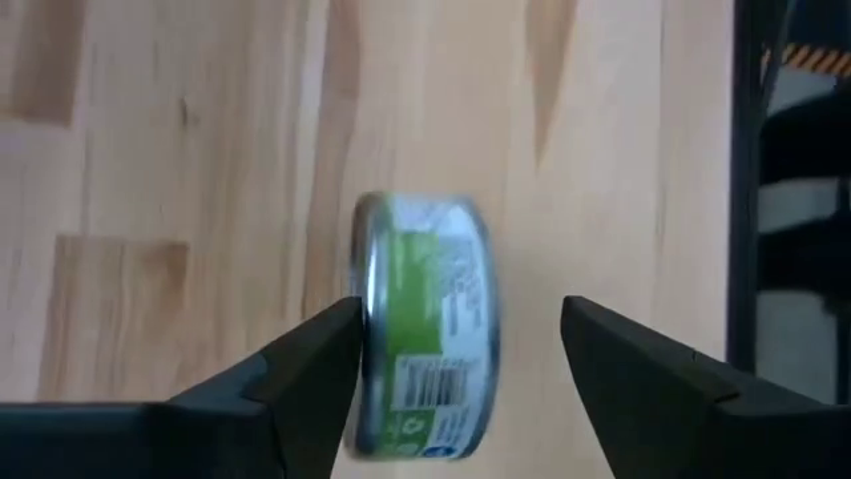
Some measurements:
Right now, the green label is 15 millimeters from the gripper tips.
